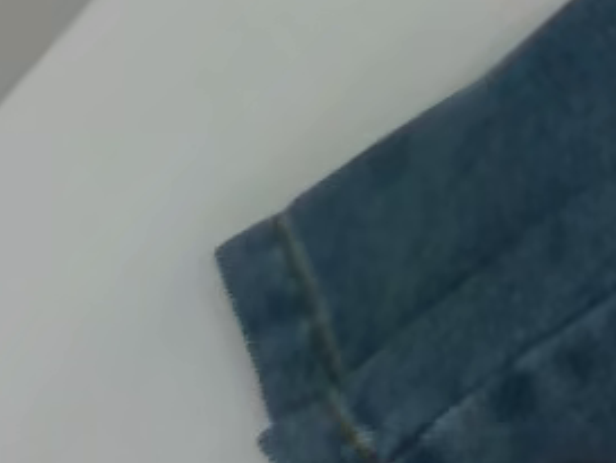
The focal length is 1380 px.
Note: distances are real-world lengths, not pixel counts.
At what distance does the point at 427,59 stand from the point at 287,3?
37 mm

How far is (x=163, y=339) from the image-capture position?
0.964 feet

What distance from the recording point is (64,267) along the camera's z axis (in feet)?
1.011

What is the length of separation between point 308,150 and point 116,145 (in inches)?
1.84

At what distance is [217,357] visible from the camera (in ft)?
0.944

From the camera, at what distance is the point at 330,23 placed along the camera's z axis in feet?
0.984

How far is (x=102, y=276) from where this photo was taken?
11.97 inches

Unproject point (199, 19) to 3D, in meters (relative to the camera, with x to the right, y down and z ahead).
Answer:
(-0.024, -0.048, 0.313)

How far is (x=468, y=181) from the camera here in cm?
26.2

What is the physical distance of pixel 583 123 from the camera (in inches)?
9.95

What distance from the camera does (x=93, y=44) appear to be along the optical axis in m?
0.322

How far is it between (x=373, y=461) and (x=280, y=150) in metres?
0.076

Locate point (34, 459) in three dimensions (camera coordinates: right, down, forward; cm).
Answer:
(-5.8, 4.9, 29.7)

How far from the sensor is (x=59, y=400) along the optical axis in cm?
29.9

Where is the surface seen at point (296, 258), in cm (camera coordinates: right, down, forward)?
(-0.2, 0.5, 27.7)
